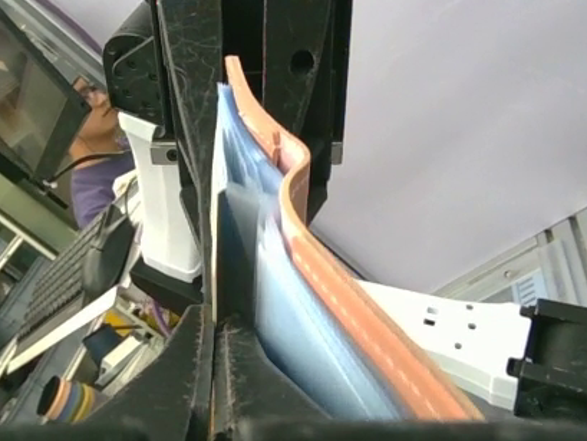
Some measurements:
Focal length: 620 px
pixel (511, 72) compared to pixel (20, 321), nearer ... Pixel (511, 72)
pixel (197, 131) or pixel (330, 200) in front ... Pixel (197, 131)
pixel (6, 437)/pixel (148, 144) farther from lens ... Pixel (148, 144)
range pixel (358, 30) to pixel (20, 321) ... 379.5 cm
